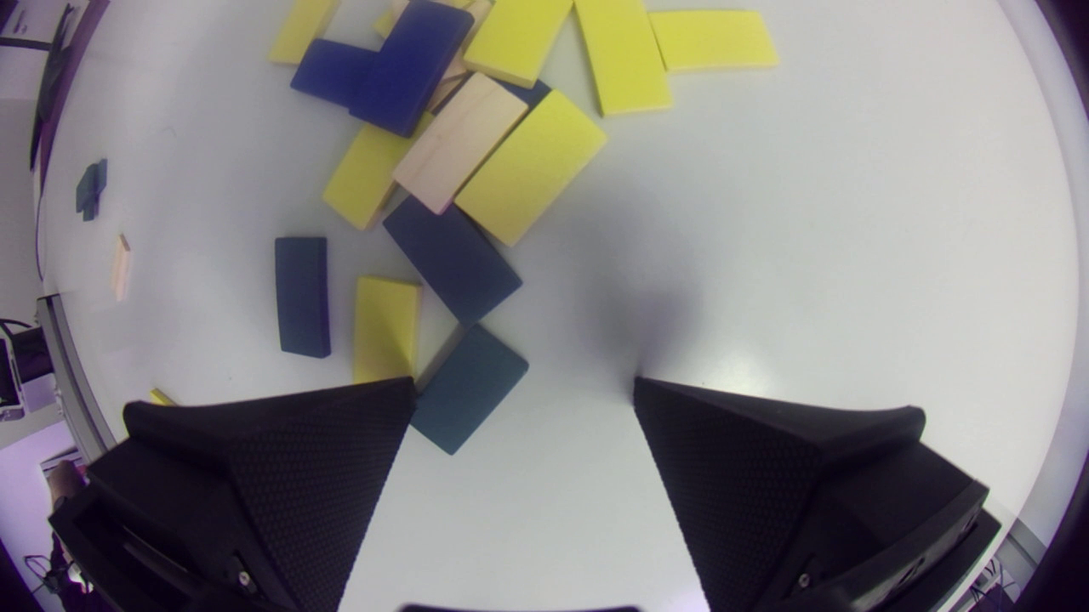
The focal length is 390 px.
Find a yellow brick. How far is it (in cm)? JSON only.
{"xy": [554, 143], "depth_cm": 10.0}
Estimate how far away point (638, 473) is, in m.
0.120
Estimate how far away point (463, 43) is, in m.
0.097
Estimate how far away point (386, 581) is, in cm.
14.4
